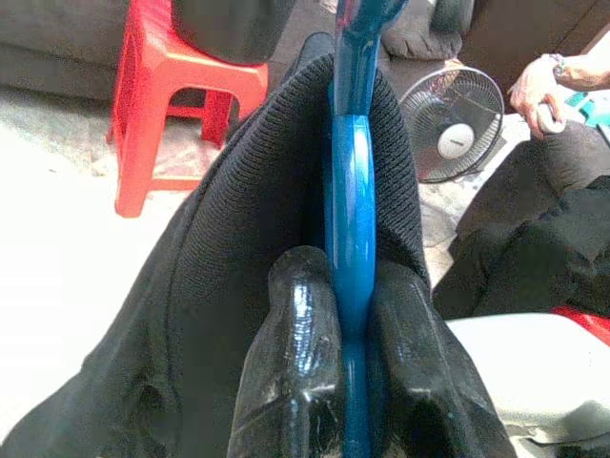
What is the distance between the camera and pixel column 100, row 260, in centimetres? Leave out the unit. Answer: 84.4
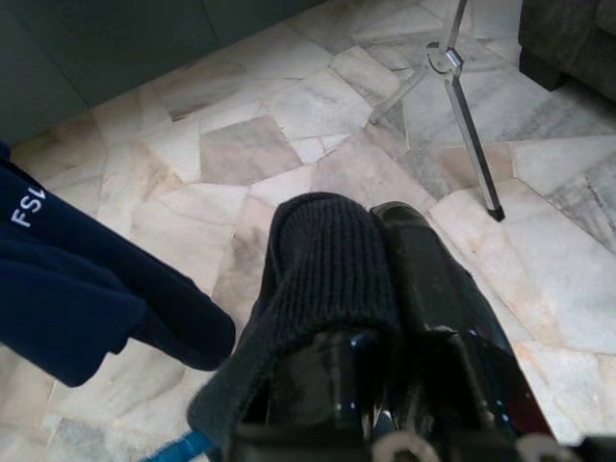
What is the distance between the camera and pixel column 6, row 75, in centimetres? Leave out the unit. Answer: 85.7
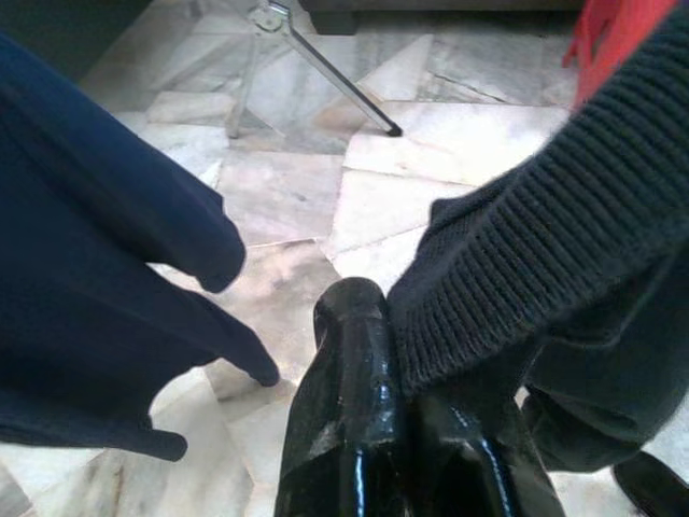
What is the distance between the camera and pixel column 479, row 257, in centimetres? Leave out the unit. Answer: 6.1
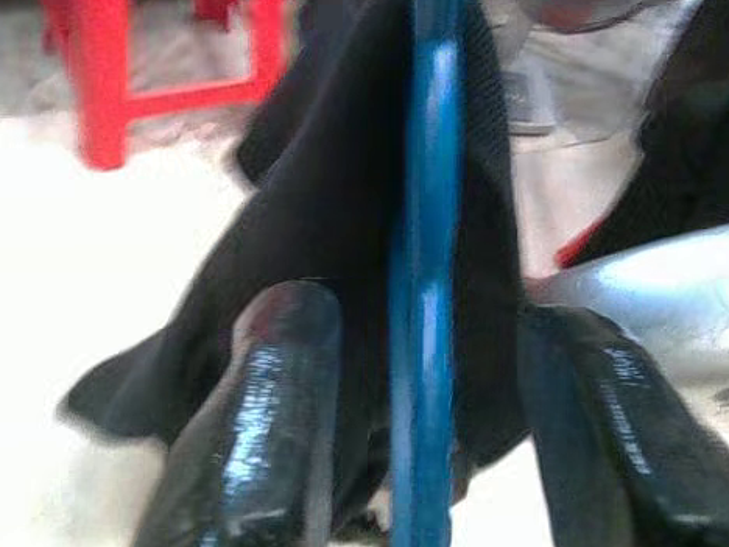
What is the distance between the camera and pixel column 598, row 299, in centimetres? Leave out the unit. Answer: 30.4
